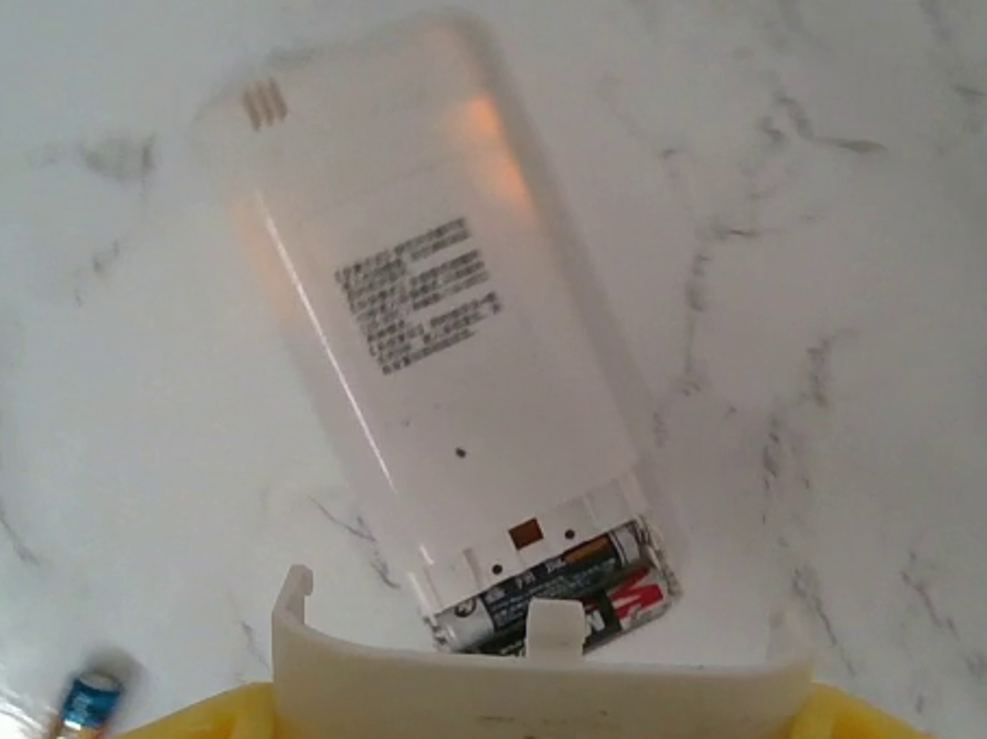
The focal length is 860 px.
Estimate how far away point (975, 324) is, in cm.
20.0
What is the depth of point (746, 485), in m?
0.191
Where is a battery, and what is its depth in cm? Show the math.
Pixel: (585, 566)
Endpoints: (439, 640), (641, 543)
Apparent span = √((641 − 439)² + (640 − 543)²) = 224 px
Physical span ≈ 4.4 cm
Distance = focal length × physical span ÷ apparent span = 860 × 4.4 ÷ 224 = 16.9 cm
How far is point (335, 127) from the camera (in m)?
0.152
